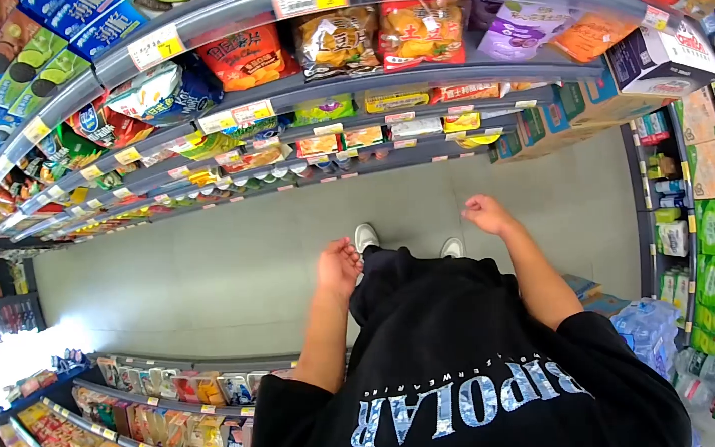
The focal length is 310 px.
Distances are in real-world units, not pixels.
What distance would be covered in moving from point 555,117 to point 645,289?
1.581 m

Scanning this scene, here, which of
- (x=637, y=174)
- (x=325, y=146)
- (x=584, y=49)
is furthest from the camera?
(x=637, y=174)

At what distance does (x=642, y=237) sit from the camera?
1.305m

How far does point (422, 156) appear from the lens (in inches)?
50.82

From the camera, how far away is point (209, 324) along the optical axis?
1.564 metres

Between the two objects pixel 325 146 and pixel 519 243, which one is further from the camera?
pixel 325 146

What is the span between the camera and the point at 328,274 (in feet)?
1.867

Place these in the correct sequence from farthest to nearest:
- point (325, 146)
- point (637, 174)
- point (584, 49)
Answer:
1. point (637, 174)
2. point (325, 146)
3. point (584, 49)

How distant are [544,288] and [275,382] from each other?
1.439 ft

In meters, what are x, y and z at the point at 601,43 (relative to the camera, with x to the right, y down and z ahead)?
(0.462, -0.344, 0.375)

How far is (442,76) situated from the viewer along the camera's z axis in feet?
2.023

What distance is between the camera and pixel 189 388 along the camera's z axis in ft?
4.115

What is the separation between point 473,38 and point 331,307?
22.41 inches

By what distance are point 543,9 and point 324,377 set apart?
667 mm

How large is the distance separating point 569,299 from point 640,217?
1.672 metres

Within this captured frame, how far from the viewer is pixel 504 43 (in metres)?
0.421

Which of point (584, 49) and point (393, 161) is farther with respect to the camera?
point (393, 161)

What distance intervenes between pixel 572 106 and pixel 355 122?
2.011 ft

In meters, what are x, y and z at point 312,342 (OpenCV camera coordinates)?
(-0.079, 0.202, 0.495)

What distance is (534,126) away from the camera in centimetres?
89.5

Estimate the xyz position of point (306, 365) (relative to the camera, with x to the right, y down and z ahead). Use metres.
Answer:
(-0.088, 0.233, 0.468)

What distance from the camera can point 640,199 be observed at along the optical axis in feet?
4.220

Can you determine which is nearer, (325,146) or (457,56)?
(457,56)
